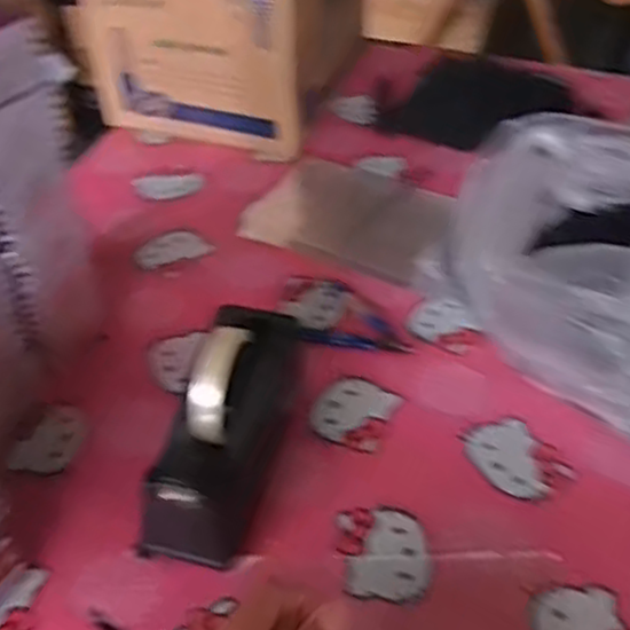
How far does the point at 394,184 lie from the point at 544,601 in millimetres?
560

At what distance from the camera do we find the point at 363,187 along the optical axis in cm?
106.6

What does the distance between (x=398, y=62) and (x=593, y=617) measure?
874mm

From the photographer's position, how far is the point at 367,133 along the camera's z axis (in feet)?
3.670

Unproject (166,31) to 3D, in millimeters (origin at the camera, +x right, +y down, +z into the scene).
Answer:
(-198, -378, 1091)

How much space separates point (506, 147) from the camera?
92.7 centimetres

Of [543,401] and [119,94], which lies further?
[119,94]

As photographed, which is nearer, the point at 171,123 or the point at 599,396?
the point at 599,396

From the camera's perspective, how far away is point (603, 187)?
0.902 meters

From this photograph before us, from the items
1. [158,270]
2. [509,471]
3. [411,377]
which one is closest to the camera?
[509,471]

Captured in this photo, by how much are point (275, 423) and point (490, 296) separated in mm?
232

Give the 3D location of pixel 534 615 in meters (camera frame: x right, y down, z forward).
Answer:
(0.164, 0.224, 0.645)

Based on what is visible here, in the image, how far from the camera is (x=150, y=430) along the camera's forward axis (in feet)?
2.501

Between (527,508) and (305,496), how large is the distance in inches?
7.29

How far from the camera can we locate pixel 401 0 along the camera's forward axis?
2.420 metres

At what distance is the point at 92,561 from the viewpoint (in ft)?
2.242

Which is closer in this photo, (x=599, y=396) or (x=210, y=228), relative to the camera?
(x=599, y=396)

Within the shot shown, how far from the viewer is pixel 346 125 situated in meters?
1.133

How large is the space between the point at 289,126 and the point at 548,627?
2.245 ft

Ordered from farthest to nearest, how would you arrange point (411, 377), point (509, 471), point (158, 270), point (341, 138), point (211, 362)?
point (341, 138), point (158, 270), point (411, 377), point (509, 471), point (211, 362)

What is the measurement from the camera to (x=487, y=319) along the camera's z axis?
792mm

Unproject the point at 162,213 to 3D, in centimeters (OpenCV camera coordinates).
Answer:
(-19.4, -12.9, 105.1)

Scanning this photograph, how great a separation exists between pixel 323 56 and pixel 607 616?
2.592ft
